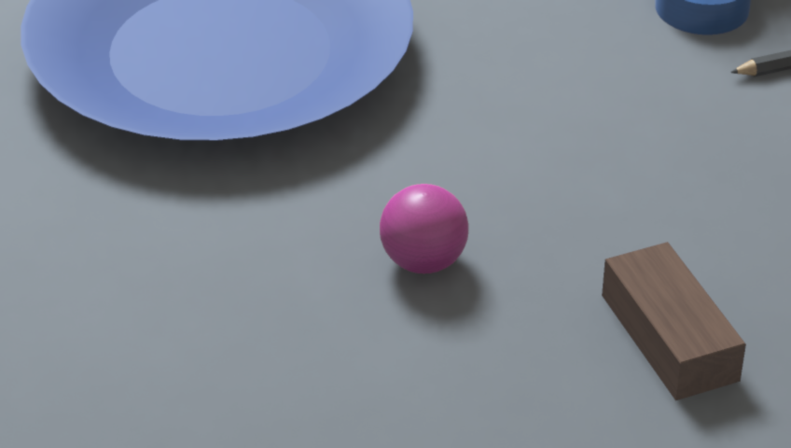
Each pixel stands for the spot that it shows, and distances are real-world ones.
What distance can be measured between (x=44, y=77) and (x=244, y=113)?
0.324ft

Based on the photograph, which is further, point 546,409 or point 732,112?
point 732,112

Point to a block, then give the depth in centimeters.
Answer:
[673, 321], 83.6 centimeters

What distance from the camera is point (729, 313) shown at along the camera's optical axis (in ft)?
2.865

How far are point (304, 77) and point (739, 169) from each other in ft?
0.723

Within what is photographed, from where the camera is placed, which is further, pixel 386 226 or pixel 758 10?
pixel 758 10

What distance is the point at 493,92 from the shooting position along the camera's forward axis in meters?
0.995

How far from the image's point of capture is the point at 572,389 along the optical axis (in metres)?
0.838

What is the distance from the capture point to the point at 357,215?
0.924 meters

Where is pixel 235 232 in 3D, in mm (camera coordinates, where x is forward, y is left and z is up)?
(914, 73, -4)

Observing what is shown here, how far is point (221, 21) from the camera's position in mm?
1036

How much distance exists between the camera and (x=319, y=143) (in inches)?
37.97

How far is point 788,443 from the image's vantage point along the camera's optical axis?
2.671ft

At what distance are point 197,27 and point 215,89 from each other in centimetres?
5.5

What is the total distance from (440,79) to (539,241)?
13.1 centimetres

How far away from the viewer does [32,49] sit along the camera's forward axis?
986 millimetres

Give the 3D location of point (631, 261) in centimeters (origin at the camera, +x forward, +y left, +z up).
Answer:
(86.5, -10.3, -1.6)

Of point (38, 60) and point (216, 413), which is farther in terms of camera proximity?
point (38, 60)
